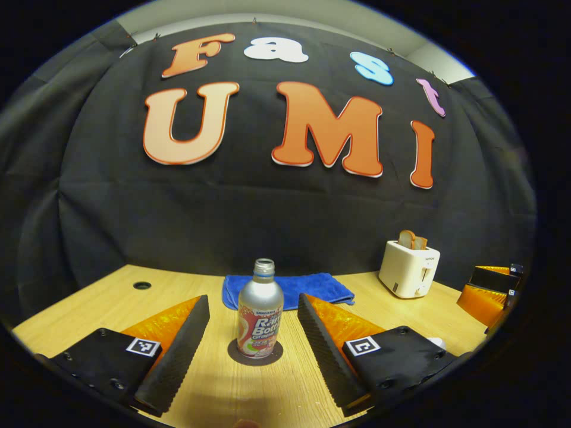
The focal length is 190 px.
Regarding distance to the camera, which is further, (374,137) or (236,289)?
(374,137)

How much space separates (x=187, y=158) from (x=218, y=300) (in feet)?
1.34

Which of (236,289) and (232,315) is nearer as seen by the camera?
(232,315)

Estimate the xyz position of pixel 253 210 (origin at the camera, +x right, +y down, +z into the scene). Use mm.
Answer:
(-81, -11, 482)

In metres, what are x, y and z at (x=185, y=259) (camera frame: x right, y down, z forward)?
(-0.279, 0.149, 0.473)

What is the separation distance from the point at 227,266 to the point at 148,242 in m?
0.25

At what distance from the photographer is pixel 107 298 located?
24.3 centimetres

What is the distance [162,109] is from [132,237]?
45.0 cm

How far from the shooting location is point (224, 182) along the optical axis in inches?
17.85

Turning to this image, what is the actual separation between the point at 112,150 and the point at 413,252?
0.94 m

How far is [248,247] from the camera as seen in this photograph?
0.50 m

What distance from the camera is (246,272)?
51.3 cm

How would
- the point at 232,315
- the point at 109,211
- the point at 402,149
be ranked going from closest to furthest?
1. the point at 232,315
2. the point at 109,211
3. the point at 402,149

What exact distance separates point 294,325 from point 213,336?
0.15 metres

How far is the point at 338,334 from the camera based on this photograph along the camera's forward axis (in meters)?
0.08

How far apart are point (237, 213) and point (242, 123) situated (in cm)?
27.0

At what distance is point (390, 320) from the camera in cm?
31.8

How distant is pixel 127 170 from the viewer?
1.289 ft

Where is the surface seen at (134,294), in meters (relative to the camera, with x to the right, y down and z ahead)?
(-0.340, 0.217, 0.298)

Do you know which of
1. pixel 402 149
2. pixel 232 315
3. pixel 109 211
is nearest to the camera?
pixel 232 315

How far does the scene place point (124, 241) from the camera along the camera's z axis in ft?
1.38

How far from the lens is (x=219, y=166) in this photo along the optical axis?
0.44 m
